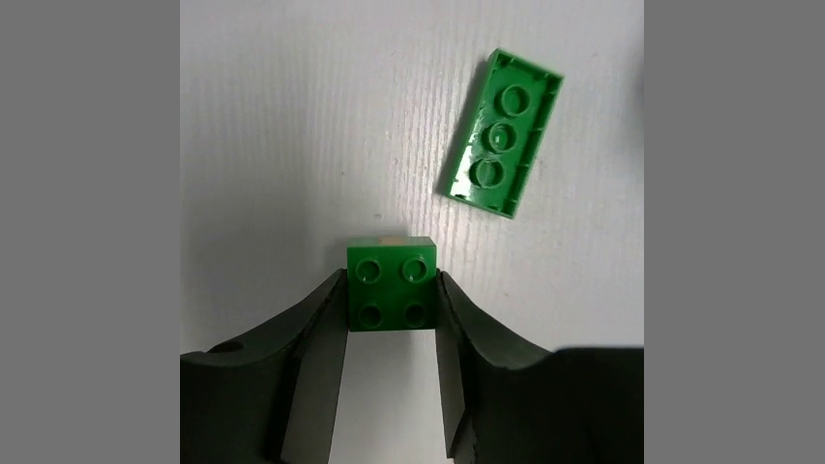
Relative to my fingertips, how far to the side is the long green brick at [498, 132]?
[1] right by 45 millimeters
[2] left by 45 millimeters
[1]
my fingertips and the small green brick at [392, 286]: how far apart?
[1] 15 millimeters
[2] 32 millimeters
[1]
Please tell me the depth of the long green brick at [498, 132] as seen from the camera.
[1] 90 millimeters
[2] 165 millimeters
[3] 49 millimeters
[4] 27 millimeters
[2]
